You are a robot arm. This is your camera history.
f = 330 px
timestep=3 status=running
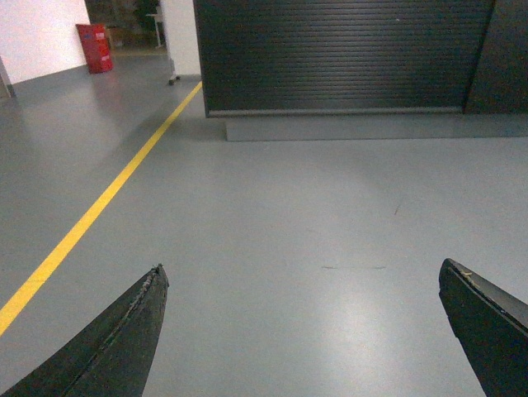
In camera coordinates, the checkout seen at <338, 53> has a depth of 1474 mm.
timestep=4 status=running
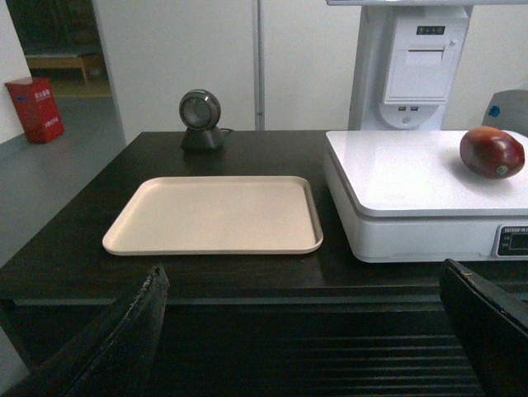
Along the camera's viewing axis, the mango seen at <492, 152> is 399 mm out.
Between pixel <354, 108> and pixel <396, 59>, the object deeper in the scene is pixel <354, 108>.
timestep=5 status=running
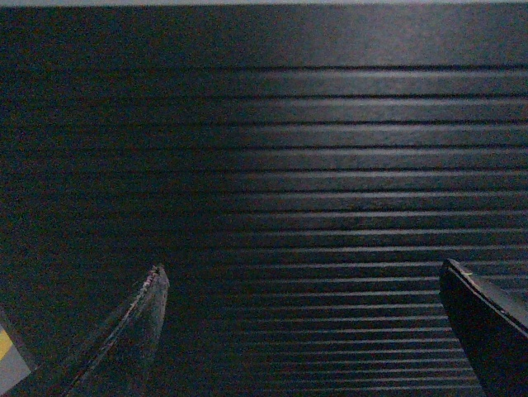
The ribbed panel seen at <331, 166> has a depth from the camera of 300 mm.
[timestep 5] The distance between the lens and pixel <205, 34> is 242 mm.
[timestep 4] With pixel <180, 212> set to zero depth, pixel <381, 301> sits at -134 mm.
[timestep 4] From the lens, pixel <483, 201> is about 380 mm away.
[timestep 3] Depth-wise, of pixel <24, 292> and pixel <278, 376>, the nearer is pixel <278, 376>.
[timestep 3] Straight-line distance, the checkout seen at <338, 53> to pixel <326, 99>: 202 mm.
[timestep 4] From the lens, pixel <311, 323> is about 408 mm away.
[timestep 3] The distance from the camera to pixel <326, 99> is 1568 mm.
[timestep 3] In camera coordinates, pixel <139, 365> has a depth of 83 mm.
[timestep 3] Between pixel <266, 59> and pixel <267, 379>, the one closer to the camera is pixel <267, 379>.
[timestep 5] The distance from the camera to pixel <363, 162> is 297 mm.
